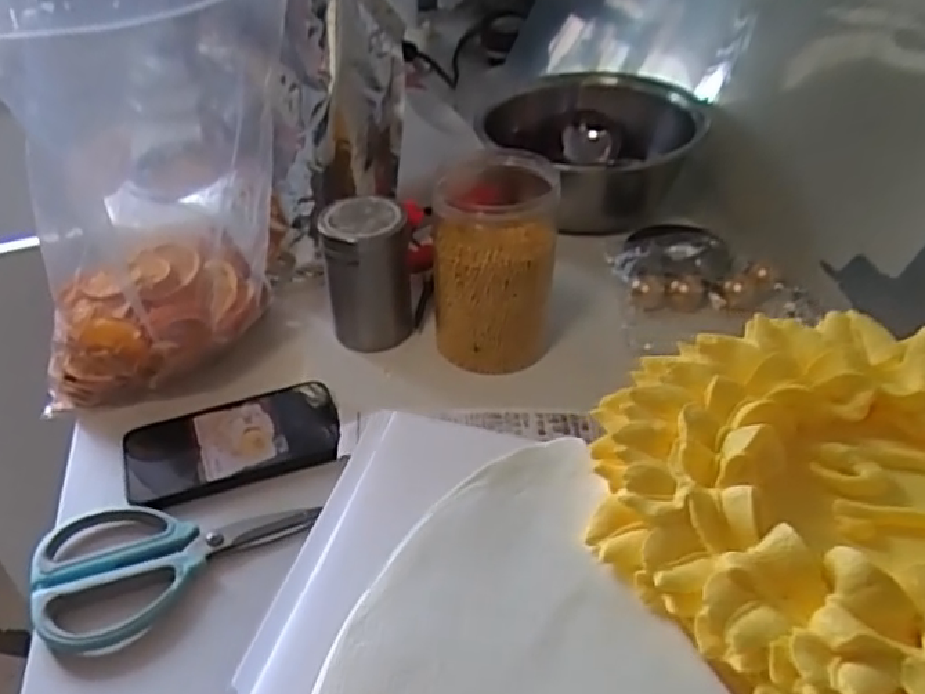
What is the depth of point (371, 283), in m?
0.568
